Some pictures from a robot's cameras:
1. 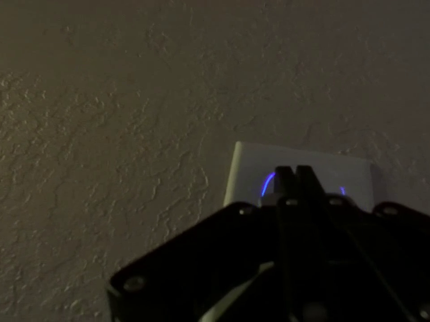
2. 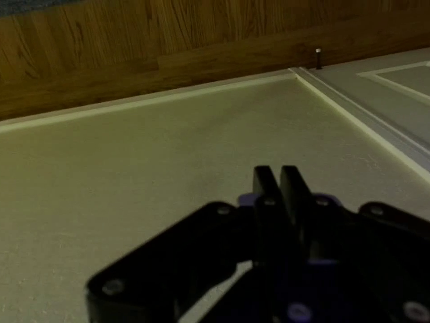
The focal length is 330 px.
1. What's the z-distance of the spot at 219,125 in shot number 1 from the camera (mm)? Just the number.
210
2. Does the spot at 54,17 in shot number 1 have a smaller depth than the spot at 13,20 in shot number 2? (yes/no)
yes
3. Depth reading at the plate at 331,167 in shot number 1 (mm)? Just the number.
189
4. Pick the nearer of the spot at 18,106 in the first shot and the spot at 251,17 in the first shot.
spot at 18,106 in the first shot
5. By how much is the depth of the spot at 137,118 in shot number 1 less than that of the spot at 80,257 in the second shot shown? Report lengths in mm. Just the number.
269
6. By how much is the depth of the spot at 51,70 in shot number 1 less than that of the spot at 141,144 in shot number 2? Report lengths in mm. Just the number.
634
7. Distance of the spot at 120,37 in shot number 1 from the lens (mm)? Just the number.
263
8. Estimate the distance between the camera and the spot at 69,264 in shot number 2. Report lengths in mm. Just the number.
471
